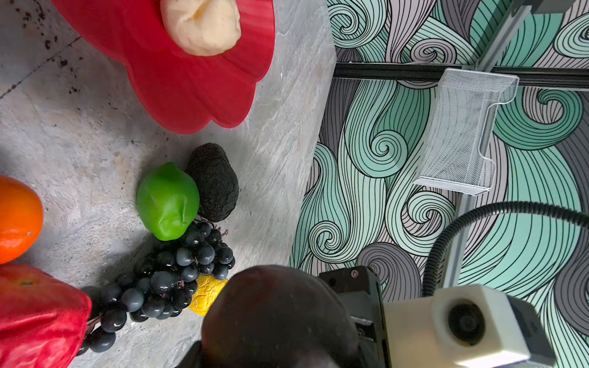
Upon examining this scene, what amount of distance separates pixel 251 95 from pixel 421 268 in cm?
63.5

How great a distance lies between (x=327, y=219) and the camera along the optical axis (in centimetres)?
78.7

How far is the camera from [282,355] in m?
0.071

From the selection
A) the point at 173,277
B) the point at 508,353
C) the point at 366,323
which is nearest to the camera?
the point at 508,353

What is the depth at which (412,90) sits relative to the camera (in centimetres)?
80.3

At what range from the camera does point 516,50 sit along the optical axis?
0.677 meters

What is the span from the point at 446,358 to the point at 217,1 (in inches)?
10.57

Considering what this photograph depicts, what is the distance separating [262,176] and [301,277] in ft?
1.263

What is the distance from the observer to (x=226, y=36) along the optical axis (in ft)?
0.715

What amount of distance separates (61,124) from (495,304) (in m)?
0.276

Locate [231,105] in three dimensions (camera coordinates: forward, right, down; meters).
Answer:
(0.279, -0.070, -0.078)

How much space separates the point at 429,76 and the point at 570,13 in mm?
266

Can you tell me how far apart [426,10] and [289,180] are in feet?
1.573

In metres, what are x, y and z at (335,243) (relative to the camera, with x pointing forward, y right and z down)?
(0.766, 0.119, 0.170)

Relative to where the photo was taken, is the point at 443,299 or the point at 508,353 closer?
the point at 508,353

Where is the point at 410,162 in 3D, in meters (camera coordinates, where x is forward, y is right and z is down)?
(0.762, 0.325, -0.055)

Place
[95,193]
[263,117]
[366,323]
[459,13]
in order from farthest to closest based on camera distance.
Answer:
[459,13]
[263,117]
[95,193]
[366,323]

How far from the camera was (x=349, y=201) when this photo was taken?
30.82 inches

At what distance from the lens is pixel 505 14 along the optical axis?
60.4cm

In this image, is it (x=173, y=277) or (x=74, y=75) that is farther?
(x=173, y=277)

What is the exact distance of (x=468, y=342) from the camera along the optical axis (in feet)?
0.432

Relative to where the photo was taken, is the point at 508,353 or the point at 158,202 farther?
the point at 158,202

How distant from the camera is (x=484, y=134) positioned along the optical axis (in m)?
0.683
